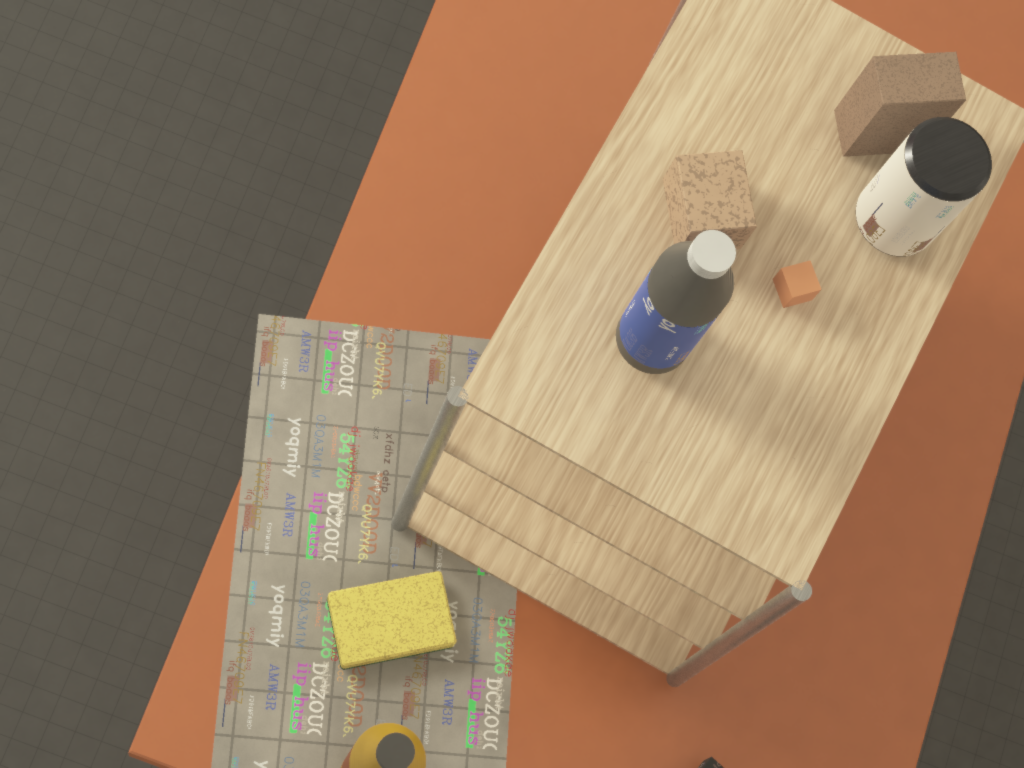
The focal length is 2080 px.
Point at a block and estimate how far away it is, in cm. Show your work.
Position in the image: (796, 284)
Opposite edges: (777, 291), (816, 276)
Apparent span = √((816 − 777)² + (291 − 276)²) = 42 px
Actual span ≈ 3.1 cm
Distance from the camera = focal length × actual span / apparent span = 2080 × 3.1 / 42 = 153.5 cm
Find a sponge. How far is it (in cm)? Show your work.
Position in the image: (391, 620)
Opposite edges: (333, 631), (449, 608)
Apparent span = √((449 − 333)² + (631 − 608)²) = 118 px
Actual span ≈ 10.6 cm
Distance from the camera = focal length × actual span / apparent span = 2080 × 10.6 / 118 = 186.8 cm
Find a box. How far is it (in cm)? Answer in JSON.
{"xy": [897, 100], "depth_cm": 153.8}
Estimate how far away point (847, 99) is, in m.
1.607
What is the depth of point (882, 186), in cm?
155.0
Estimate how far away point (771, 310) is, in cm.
158.0
